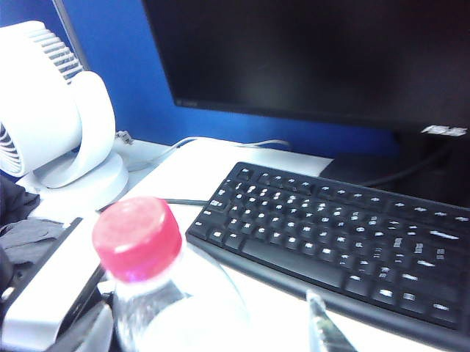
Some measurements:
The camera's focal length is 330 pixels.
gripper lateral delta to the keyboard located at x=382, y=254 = Right 14.9 centimetres
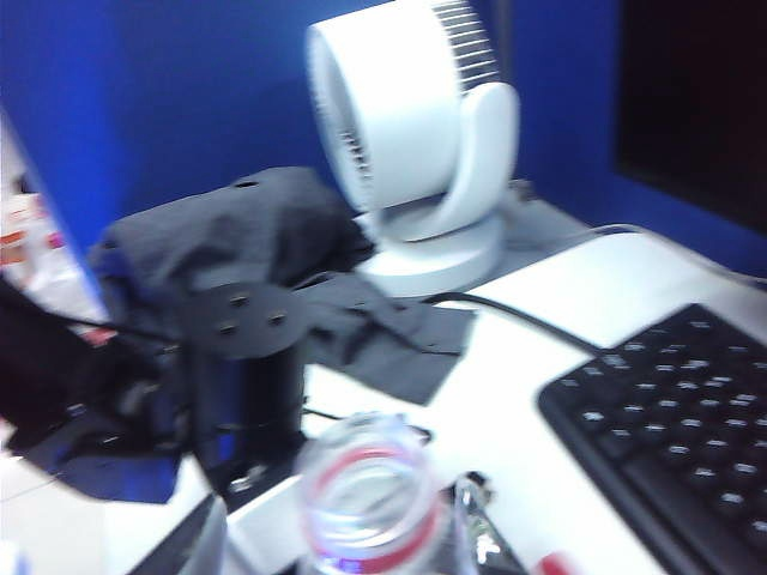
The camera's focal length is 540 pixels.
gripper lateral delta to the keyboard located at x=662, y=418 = Right 17.9 centimetres
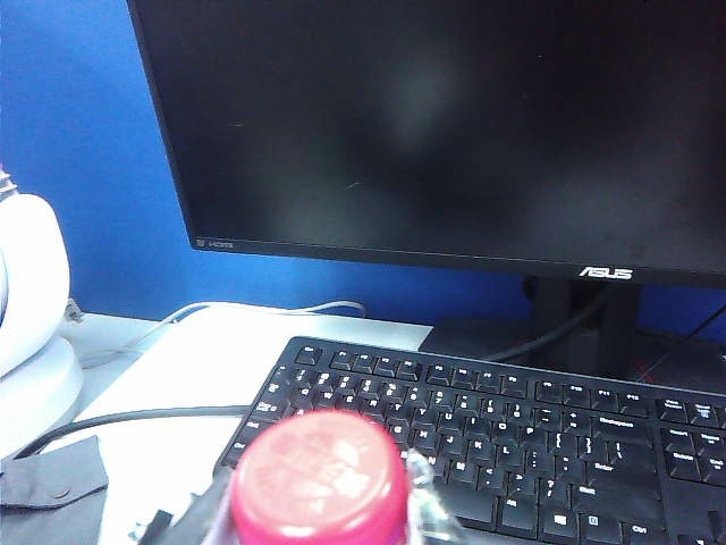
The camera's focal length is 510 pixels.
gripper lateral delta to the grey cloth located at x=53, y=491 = Left 21.5 centimetres
